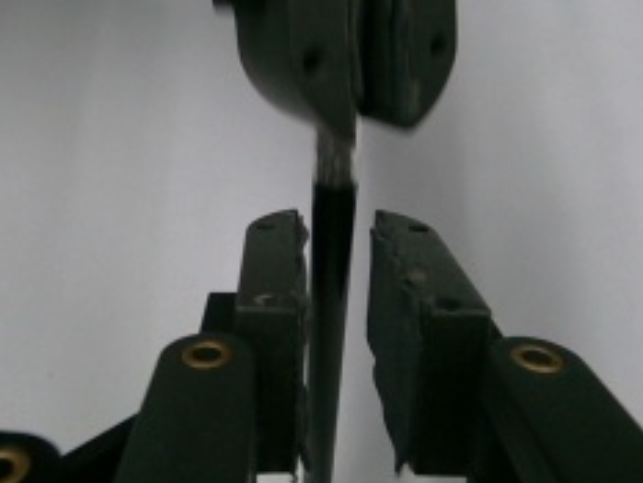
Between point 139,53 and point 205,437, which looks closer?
point 205,437

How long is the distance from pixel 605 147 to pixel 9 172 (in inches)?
8.88

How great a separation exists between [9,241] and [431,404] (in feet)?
0.548

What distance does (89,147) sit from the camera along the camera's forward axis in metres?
0.209

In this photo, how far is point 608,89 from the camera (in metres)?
0.255

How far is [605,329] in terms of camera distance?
0.211 metres

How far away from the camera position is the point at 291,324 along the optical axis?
0.074m

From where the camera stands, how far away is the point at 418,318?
74mm

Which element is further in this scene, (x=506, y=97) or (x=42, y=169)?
(x=506, y=97)

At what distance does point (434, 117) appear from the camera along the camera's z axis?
0.237 meters

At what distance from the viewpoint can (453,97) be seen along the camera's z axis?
0.794 ft

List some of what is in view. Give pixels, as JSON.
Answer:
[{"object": "thin dark rod", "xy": [329, 285]}]

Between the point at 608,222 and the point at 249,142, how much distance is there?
0.136 metres

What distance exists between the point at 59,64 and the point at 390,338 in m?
0.195

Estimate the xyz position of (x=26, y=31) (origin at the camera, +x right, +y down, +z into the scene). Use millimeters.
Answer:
(-117, -83, 226)

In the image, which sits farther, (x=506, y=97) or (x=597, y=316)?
(x=506, y=97)

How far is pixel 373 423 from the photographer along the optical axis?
0.187 metres

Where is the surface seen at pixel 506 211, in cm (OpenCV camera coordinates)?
(6.7, -1.1, 22.5)
